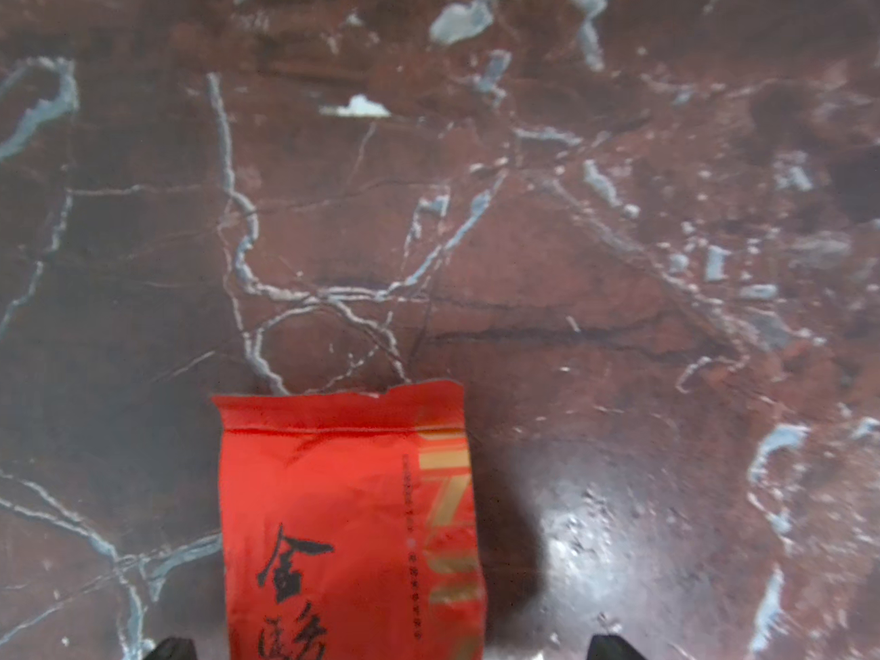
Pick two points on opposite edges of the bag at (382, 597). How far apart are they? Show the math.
Real size ≈ 5.6 cm
Opposite edges: (227, 607), (484, 592)
Size in pixels = √((484 − 227)² + (607 − 592)²) = 257 px
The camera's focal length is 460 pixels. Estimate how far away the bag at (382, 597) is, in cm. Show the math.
Distance from the camera = focal length × real size ÷ size in pixels = 460 × 5.6 ÷ 257 = 10.0 cm
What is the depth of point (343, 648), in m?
0.099
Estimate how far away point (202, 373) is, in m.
0.109
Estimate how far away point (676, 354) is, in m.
0.106
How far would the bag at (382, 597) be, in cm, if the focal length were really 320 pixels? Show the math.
Distance from the camera = focal length × real size ÷ size in pixels = 320 × 5.6 ÷ 257 = 7.0 cm
